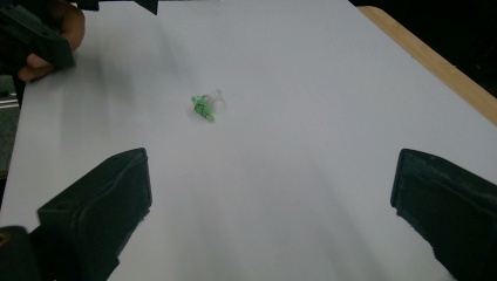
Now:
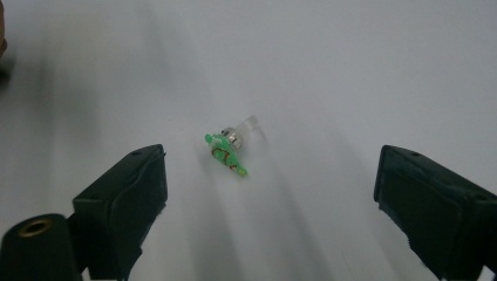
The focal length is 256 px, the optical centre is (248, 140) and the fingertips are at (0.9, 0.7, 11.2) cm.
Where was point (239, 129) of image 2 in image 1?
[211, 95]
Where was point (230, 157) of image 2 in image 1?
[205, 108]
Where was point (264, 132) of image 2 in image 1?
[225, 99]
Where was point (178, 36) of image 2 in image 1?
[179, 45]
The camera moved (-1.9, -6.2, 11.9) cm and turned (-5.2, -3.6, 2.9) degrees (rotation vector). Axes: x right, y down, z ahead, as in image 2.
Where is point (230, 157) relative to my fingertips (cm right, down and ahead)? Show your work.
In image 1: (205, 108)
Lens distortion: small
Corrected for the turn = (205, 108) rotated by (5.2, 3.6, -2.9) degrees = (219, 86)
Parallax in y = 86 − 157 = -71 px
Pixels from centre = 86 − 140 = -54 px
Depth = (focal length × move down − pixels from centre × move ahead) / parallax = (256 × (-6.2) − (-54) × 11.9) / (-71) = (-1587.2 − (-642.6)) / (-71) = -944.6 / (-71) = 13.3 cm
Right of the camera = (x − centre x) × depth / focal length = (230 − 248) × 13.3 / 256 = -0.9 cm
Down from the camera = (y − centre y) × depth / focal length = (157 − 140) × 13.3 / 256 = 0.9 cm
From the fingertips = (right, down, depth) − fingertips = (-0.9, 0.9, 13.3) − (0.9, 0.7, 11.2) = (-1.8, 0.2, 2.1) cm
Between the fingers? no
